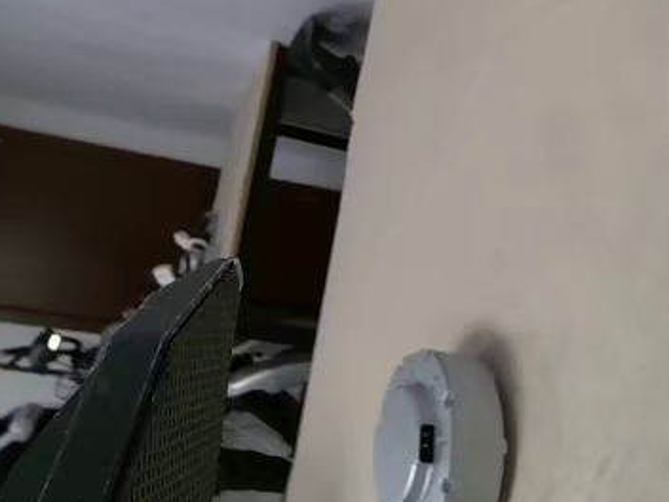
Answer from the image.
Which sits in front relative to the camera, the spot at <92, 426> or the housing @ <441, 451>?
the spot at <92, 426>

What's the camera's distance to the spot at <483, 455> in centimetres?
33.4 cm

I want to know how far the spot at <430, 419> is from the camera. (in centimetres)
34.9 cm

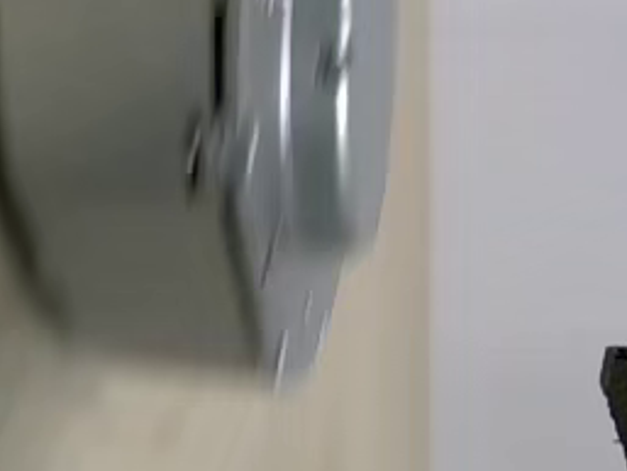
Which sits in front relative to the camera, the spot at <32, 323> or the spot at <169, 172>?
the spot at <169, 172>

What's the camera's distance to the spot at <262, 8> in centimetres?
10.3 cm

I want to know how far the spot at <164, 120> is from the camera. (in centimetres)
10.1 cm

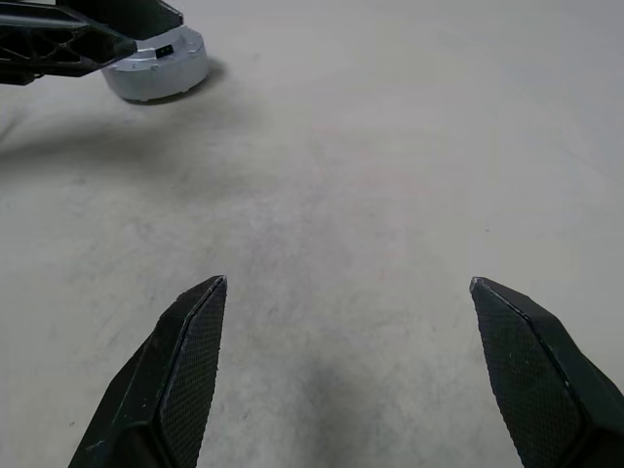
Which sits in front relative to the camera, the motor housing @ <161, 71> or the spot at <55, 258>?
the spot at <55, 258>

What's the camera's distance to the spot at <509, 357> in centimetres?
8.2 cm

I want to know how far the spot at <215, 178> is from the camera. (in centimetres)
23.1 cm

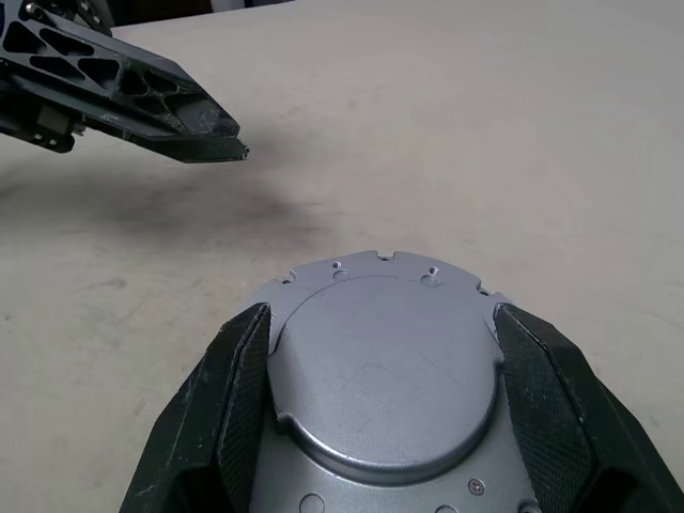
What's the camera's distance to the spot at <448, 376> in centimetres?
9.2 cm

I want to know how far the housing @ <385, 395> is from the camera. (in centimetres)
8.8 cm

